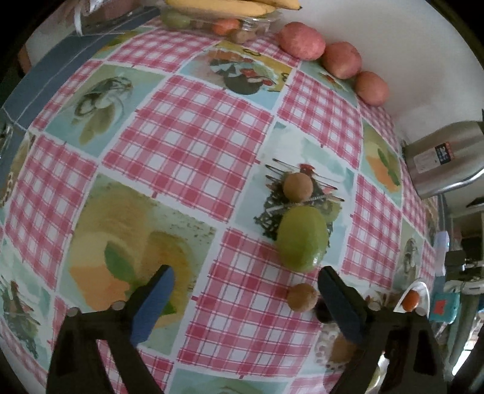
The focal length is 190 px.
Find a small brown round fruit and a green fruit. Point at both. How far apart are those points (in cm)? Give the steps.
Small brown round fruit: at (298, 184), depth ≈ 14.5 cm
Green fruit: at (301, 242), depth ≈ 12.2 cm
Gap across the image ≈ 4.4 cm
Depth gap = 14.5 - 12.2 = 2.3 cm
Total distance = sqrt(gap across the image^2 + depth gap^2) = sqrt(4.4^2 + 2.3^2) = 5.0 cm
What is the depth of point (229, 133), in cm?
15.6
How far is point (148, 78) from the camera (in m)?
0.142
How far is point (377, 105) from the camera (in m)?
0.244
